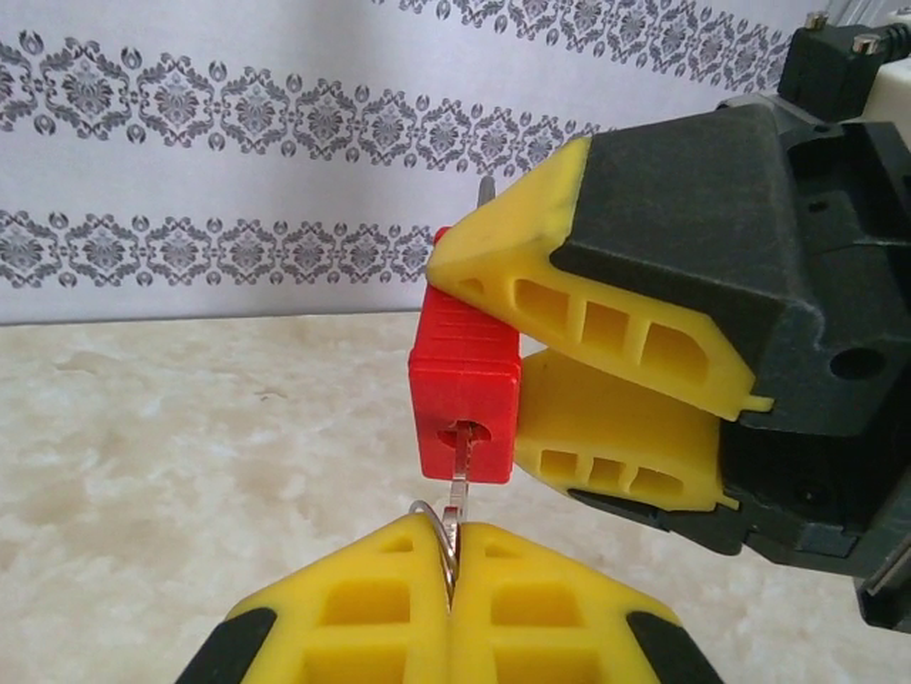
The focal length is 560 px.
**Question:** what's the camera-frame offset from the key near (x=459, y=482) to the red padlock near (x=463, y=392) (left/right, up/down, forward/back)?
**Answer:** 0.0 inches to the right, 0.6 inches up and 0.1 inches forward

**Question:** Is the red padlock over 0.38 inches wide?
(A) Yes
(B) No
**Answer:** (A)

